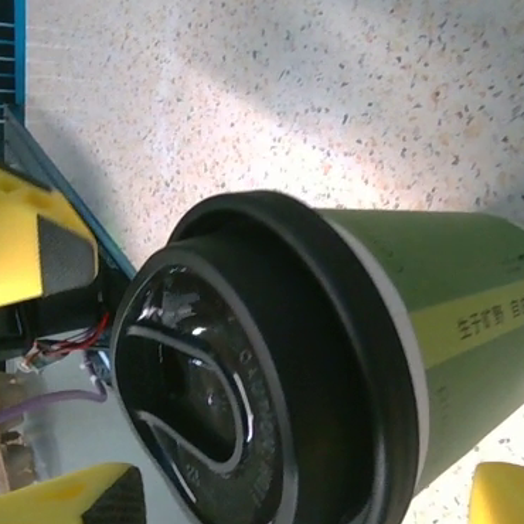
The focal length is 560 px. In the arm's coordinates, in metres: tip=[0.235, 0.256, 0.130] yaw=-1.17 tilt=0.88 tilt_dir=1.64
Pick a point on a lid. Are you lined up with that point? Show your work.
Lid: at (262, 373)
Going straight down, the gripper lands at: (349, 466)
Error right in the image ≈ -0.013 m
Error up in the image ≈ 0.016 m
Image right, in the arm's axes = (cos(yaw), sin(yaw)) = (cos(-1.17), sin(-1.17)) = (0.390, -0.921)
Image up, in the arm's axes = (-sin(yaw), cos(yaw)) = (0.921, 0.390)
Move = error right × image right + error up × image up = -0.013 × (0.390, -0.921) + 0.016 × (0.921, 0.390) = (0.010, 0.018) m
New position = tip + move = (0.235, 0.256) + (0.010, 0.018) = (0.245, 0.274) m
Distance to move = √(0.010² + 0.018²) = 0.021 m
Lined up (within 0.02 m)? 0.021 ≥ 0.02, so no
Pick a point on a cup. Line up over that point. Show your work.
Cup: at (313, 359)
Going straight down, the gripper lands at: (349, 466)
Error right in the image ≈ -0.006 m
Error up in the image ≈ 0.019 m
Image right, in the arm's axes = (cos(yaw), sin(yaw)) = (cos(-1.17), sin(-1.17)) = (0.390, -0.921)
Image up, in the arm's axes = (-sin(yaw), cos(yaw)) = (0.921, 0.390)
Move = error right × image right + error up × image up = -0.006 × (0.390, -0.921) + 0.019 × (0.921, 0.390) = (0.015, 0.013) m
New position = tip + move = (0.235, 0.256) + (0.015, 0.013) = (0.250, 0.269) m
Distance to move = √(0.015² + 0.013²) = 0.01985 m
Lined up before the move (within 0.02 m)? 0.01985 < 0.02, so yes
